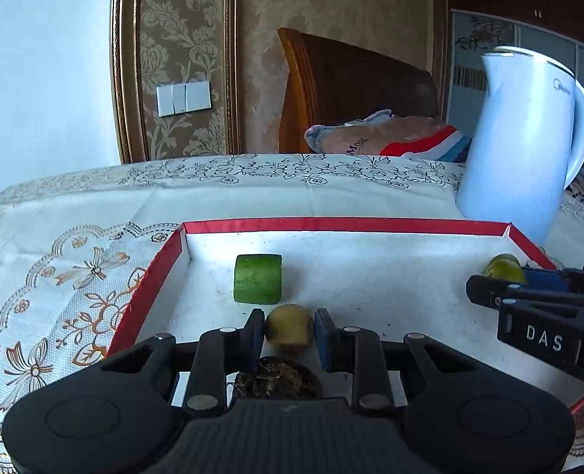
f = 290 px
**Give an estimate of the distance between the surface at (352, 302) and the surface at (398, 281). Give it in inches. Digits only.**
1.8

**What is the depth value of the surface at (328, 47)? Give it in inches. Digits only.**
42.4

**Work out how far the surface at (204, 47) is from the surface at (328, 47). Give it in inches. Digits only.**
23.7

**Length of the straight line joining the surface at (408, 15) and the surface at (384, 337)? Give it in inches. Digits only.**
92.4

